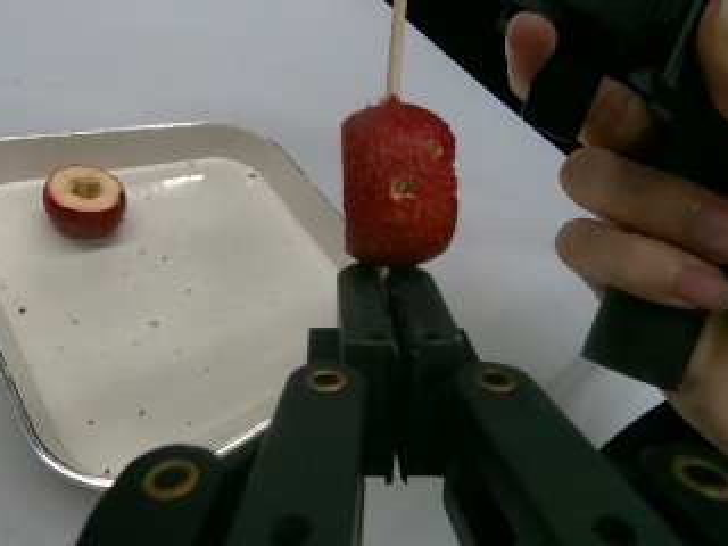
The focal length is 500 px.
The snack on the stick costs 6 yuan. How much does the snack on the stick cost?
The snack on the stick costs 6 yuan.
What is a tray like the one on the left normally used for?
It is normally used for holding or carrying food and other small items.
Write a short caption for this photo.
Gripper holding skewered red fruit
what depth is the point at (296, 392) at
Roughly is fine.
About 7 centimeters.
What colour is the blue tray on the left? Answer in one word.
White
